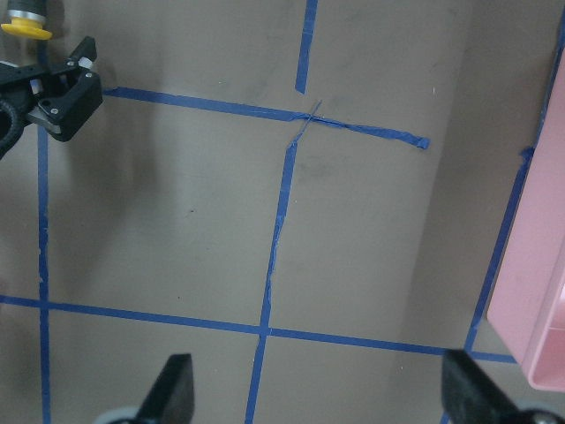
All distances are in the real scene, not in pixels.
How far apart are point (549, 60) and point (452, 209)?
16.6 centimetres

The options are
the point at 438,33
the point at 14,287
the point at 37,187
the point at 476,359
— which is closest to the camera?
the point at 438,33

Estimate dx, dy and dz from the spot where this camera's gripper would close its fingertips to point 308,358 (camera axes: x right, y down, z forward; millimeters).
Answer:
(16, 108, 308)

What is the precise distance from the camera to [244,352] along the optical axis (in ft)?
1.53

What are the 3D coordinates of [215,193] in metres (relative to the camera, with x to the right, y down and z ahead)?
(-0.069, -0.020, 0.417)

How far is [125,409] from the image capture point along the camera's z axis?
1.587ft

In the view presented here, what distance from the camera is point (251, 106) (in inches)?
15.53

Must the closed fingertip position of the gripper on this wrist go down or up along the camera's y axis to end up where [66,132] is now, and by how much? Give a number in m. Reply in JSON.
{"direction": "up", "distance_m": 0.120}

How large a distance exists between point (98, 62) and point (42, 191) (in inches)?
5.57

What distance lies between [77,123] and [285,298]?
0.26 m

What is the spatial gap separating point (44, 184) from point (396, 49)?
0.37 metres

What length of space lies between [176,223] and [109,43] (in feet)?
0.59

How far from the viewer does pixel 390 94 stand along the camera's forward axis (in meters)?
0.39

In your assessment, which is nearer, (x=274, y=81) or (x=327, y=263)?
(x=274, y=81)

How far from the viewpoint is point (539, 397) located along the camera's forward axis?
0.49m

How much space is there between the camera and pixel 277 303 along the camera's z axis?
450mm

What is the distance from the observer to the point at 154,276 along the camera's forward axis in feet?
1.44

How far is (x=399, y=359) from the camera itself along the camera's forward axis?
0.47 metres

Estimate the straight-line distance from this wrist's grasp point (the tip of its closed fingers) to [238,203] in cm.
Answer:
27.4

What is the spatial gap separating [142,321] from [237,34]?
314 mm

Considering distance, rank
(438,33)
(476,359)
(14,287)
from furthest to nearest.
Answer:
(476,359), (14,287), (438,33)

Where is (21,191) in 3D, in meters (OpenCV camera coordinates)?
(-0.265, -0.023, 0.413)

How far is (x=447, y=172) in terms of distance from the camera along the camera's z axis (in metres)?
0.41

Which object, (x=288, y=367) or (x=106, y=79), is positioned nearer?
(x=106, y=79)

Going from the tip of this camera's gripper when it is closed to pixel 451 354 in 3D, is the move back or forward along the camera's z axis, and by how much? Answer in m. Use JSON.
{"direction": "back", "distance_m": 0.021}

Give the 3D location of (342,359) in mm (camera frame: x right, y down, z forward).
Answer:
(68, 168, 470)

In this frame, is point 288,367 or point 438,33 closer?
point 438,33
